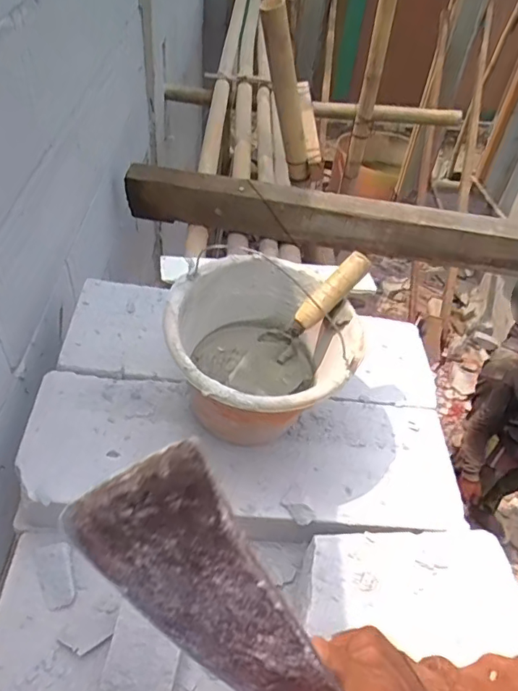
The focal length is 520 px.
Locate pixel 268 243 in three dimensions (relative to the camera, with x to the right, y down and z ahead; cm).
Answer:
(2.5, -25.5, 131.4)

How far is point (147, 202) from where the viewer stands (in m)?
1.287

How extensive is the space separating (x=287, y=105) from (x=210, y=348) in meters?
0.789

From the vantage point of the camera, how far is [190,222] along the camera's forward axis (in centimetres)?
131.3

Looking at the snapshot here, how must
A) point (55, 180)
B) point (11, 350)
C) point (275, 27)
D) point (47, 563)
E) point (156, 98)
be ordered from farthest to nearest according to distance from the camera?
point (156, 98)
point (275, 27)
point (55, 180)
point (11, 350)
point (47, 563)

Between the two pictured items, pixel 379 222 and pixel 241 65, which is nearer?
pixel 379 222

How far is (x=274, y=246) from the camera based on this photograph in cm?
131.8

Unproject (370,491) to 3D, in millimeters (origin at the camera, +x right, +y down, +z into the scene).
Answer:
(150, 197, 708)

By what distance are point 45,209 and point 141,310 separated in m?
0.218

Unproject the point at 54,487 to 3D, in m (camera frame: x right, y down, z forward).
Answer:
(-0.248, 0.171, 0.633)

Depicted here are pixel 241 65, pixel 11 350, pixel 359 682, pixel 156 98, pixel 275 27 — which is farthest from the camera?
pixel 241 65

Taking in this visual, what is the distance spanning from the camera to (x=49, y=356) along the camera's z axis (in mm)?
892

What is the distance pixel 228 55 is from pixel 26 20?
67.81 inches

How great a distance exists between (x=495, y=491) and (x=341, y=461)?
2.094m

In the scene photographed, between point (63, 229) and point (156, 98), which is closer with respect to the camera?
point (63, 229)

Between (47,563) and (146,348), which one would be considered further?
(146,348)

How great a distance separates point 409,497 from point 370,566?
123 millimetres

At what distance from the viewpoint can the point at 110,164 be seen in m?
1.292

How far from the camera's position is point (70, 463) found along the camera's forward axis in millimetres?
661

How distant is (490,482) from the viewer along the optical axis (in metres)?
2.339

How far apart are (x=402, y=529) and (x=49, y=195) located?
73.6 cm

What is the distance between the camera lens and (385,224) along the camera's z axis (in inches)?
49.24

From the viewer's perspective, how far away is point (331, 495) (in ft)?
2.279
